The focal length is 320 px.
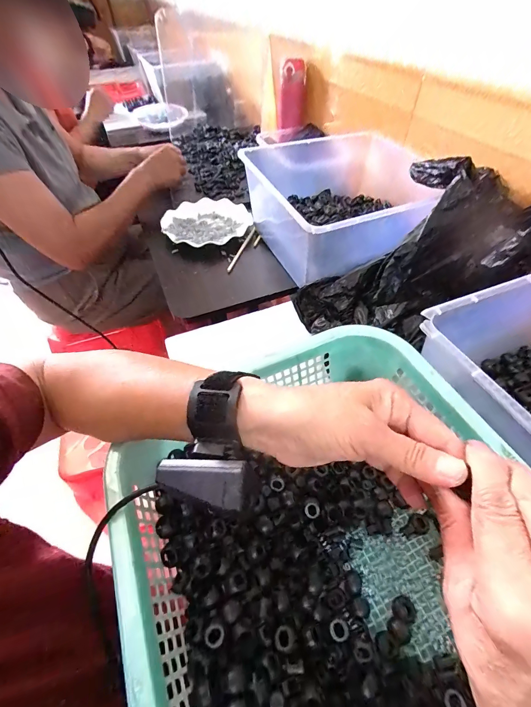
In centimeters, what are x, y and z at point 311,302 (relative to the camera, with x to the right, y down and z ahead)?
(6.7, -7.4, 46.2)

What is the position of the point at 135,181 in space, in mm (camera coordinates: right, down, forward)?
(-265, -349, 643)

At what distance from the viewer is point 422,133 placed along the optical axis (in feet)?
1.856

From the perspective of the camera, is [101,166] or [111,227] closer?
[111,227]

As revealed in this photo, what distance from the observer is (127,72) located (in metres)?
1.179

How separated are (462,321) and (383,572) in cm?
24.6

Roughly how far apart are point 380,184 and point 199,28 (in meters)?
0.591

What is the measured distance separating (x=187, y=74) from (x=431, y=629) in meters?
1.481

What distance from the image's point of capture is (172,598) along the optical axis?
0.240m

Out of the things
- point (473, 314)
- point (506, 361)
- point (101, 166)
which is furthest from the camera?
point (101, 166)

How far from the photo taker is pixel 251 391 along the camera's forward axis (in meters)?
0.219

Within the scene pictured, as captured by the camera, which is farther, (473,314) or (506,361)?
(506,361)

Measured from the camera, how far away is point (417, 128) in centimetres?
56.8

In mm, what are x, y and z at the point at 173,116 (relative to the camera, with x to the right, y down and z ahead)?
(-299, -773, 1029)

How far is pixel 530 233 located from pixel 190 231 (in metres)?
0.553

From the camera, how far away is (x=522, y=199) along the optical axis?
441mm

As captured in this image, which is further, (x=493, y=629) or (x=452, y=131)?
(x=452, y=131)

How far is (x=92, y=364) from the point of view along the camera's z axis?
0.269 m

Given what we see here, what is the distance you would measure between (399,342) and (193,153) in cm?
86.0

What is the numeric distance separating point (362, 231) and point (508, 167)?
0.224 metres

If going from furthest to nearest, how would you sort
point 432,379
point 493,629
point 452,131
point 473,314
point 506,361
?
1. point 452,131
2. point 506,361
3. point 473,314
4. point 432,379
5. point 493,629

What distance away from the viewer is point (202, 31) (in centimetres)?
77.0

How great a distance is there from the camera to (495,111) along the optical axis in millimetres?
447
